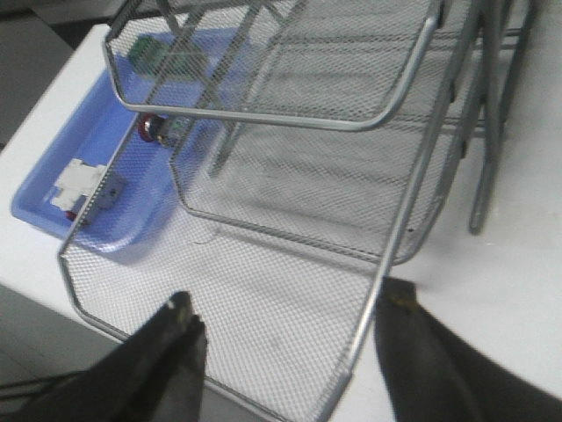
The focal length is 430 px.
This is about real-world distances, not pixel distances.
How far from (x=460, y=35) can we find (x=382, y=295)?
22.0 centimetres

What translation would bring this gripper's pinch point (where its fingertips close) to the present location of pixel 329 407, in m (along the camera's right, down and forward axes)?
(0.023, 0.073, 0.104)

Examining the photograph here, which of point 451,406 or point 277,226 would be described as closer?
point 451,406

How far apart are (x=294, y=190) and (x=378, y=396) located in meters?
0.196

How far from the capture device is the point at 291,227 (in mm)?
410

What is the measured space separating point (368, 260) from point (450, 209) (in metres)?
0.079

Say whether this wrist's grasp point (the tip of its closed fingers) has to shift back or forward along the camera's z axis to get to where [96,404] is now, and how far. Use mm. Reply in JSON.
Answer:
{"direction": "back", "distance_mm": 51}

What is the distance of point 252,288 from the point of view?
39.5 centimetres

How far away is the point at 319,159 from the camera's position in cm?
42.6

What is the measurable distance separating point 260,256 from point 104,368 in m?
0.333

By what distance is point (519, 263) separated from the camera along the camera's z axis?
1.029 ft

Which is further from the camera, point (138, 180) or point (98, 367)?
point (138, 180)

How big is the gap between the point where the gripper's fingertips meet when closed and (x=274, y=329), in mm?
262

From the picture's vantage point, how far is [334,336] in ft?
1.128

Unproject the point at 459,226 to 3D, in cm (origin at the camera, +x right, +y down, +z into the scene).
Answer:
(14.4, 2.0, 34.4)

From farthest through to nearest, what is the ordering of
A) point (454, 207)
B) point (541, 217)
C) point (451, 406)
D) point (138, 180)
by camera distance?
1. point (138, 180)
2. point (454, 207)
3. point (541, 217)
4. point (451, 406)

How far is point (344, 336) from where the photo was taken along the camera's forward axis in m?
0.341

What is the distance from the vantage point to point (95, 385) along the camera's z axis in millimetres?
72

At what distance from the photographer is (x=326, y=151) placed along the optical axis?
0.426 metres

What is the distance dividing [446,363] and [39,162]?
0.644 m

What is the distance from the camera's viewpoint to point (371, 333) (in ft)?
1.090

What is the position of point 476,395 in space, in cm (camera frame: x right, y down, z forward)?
(3.0, 2.9, 6.6)

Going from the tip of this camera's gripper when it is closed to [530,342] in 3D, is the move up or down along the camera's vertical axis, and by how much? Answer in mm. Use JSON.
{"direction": "down", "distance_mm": 62}

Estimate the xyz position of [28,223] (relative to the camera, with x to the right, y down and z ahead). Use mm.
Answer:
(-336, 31, 588)

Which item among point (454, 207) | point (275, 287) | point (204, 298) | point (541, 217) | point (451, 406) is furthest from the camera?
point (204, 298)

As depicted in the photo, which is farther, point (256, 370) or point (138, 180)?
point (138, 180)

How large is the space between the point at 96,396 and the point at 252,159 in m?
0.409
